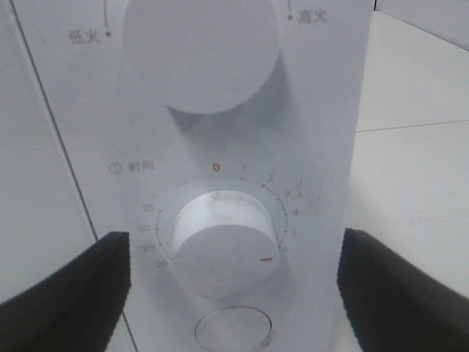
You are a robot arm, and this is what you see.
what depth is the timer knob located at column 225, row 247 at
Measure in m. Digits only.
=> 0.120
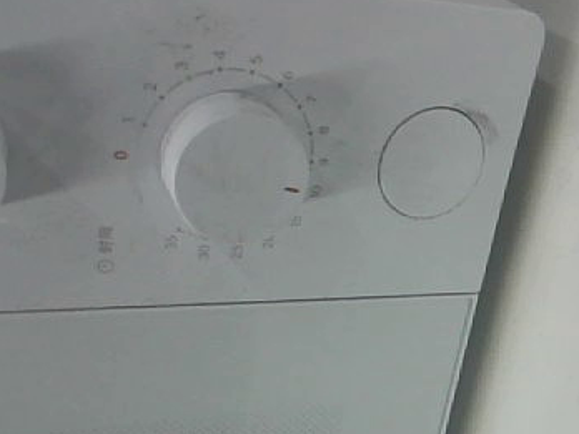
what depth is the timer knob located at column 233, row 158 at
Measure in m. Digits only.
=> 0.213
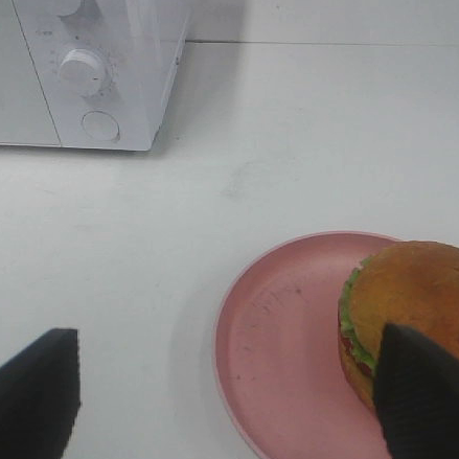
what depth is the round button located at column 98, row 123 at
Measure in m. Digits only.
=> 0.508
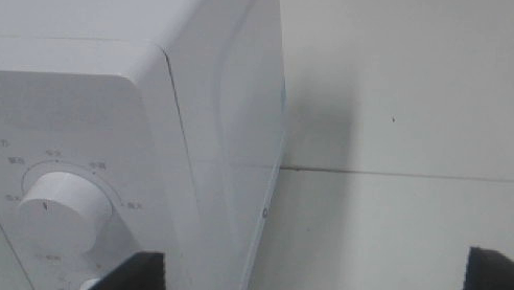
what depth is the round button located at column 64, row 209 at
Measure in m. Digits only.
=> 0.229
